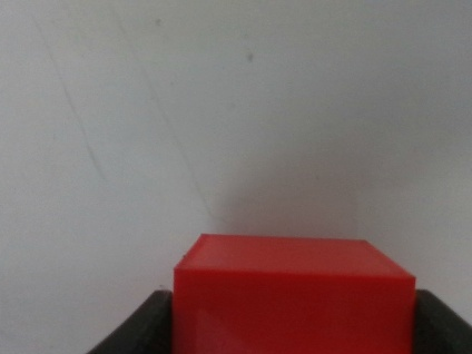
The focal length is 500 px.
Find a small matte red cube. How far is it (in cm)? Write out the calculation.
Location: (294, 305)
Opposite edges: (173, 317), (412, 317)
Span in pixels = 412 - 173 = 239 px
Real span ≈ 5.2 cm
Distance from the camera = focal length · real span / span in pixels = 500 · 5.2 / 239 = 10.9 cm
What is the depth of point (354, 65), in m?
0.157
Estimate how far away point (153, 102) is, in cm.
15.6
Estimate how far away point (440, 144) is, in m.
0.160
